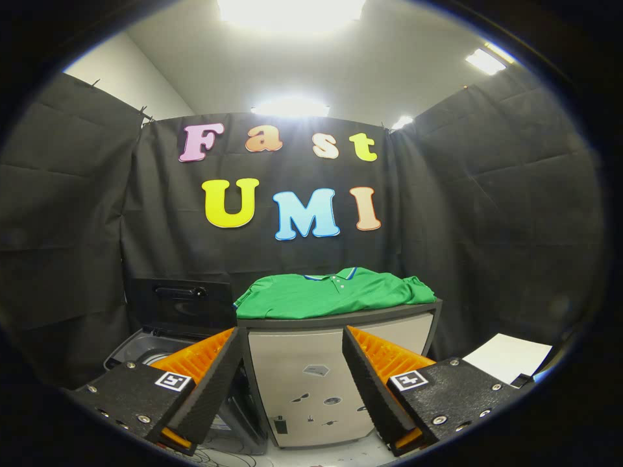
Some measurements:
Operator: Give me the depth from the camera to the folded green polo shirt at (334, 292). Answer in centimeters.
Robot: 42.7 centimeters.
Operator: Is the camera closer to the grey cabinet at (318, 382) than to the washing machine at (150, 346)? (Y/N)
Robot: Y.
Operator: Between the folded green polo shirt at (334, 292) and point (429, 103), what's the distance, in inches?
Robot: 121.6 inches.
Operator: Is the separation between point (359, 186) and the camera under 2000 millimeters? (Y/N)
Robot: Y.
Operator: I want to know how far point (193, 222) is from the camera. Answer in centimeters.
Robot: 102.4 centimeters.
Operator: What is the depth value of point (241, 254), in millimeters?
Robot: 1083 millimeters.
